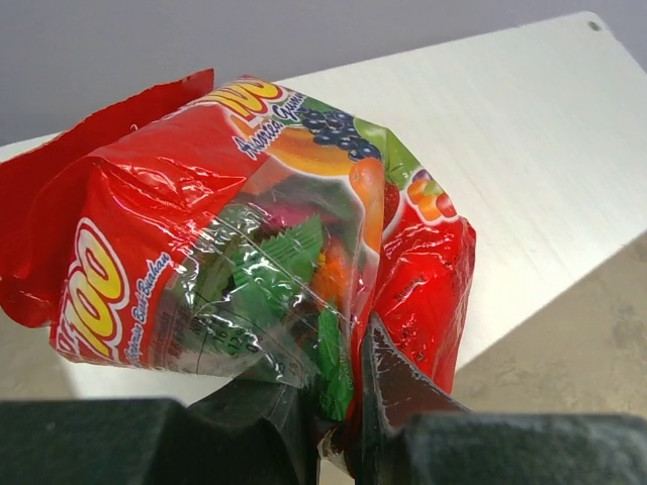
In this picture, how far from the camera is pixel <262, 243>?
11.5 cm
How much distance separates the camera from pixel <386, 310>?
15.1 cm
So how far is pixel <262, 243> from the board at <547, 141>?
27.6 cm
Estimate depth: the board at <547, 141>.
30.8 cm
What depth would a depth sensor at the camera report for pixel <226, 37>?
47.8 cm
